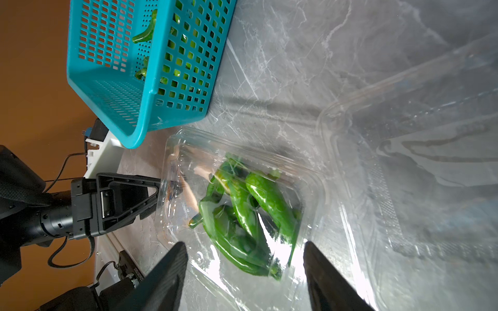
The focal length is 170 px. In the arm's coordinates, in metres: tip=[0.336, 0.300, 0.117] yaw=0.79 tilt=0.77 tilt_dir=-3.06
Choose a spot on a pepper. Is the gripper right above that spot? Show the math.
Pepper: at (263, 189)
Going straight down, the gripper lands at: (305, 205)
Error right in the picture ≈ -0.025 m
Error up in the picture ≈ 0.019 m
Picture right, in the arm's axes = (cos(yaw), sin(yaw)) = (cos(0.79), sin(0.79)) = (0.704, 0.710)
Picture up, in the arm's axes = (-sin(yaw), cos(yaw)) = (-0.710, 0.704)
Move = error right * picture right + error up * picture up = -0.025 * (0.704, 0.710) + 0.019 * (-0.710, 0.704) = (-0.031, -0.004) m
Goal = tip + move = (0.336, 0.300) + (-0.031, -0.004) = (0.305, 0.296) m
Distance to move = sqrt((-0.031)^2 + (-0.004)^2) = 0.031 m
Lined up (within 0.02 m)? 0.031 >= 0.02, so no
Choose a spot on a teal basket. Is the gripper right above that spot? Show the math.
Teal basket: at (179, 97)
Going straight down, the gripper lands at: (305, 205)
Error right in the picture ≈ -0.126 m
Error up in the picture ≈ 0.110 m
Picture right, in the arm's axes = (cos(yaw), sin(yaw)) = (cos(0.79), sin(0.79)) = (0.704, 0.710)
Picture up, in the arm's axes = (-sin(yaw), cos(yaw)) = (-0.710, 0.704)
Move = error right * picture right + error up * picture up = -0.126 * (0.704, 0.710) + 0.110 * (-0.710, 0.704) = (-0.167, -0.012) m
Goal = tip + move = (0.336, 0.300) + (-0.167, -0.012) = (0.169, 0.288) m
Distance to move = sqrt((-0.167)^2 + (-0.012)^2) = 0.167 m
Lined up (within 0.02 m)? 0.167 >= 0.02, so no
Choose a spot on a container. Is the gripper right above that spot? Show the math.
Container: at (241, 295)
Going straight down, the gripper lands at: (305, 205)
Error right in the picture ≈ -0.079 m
Error up in the picture ≈ -0.119 m
Picture right, in the arm's axes = (cos(yaw), sin(yaw)) = (cos(0.79), sin(0.79)) = (0.704, 0.710)
Picture up, in the arm's axes = (-sin(yaw), cos(yaw)) = (-0.710, 0.704)
Move = error right * picture right + error up * picture up = -0.079 * (0.704, 0.710) + (-0.119) * (-0.710, 0.704) = (0.029, -0.140) m
Goal = tip + move = (0.336, 0.300) + (0.029, -0.140) = (0.365, 0.160) m
Distance to move = sqrt(0.029^2 + (-0.140)^2) = 0.143 m
Lined up (within 0.02 m)? 0.143 >= 0.02, so no
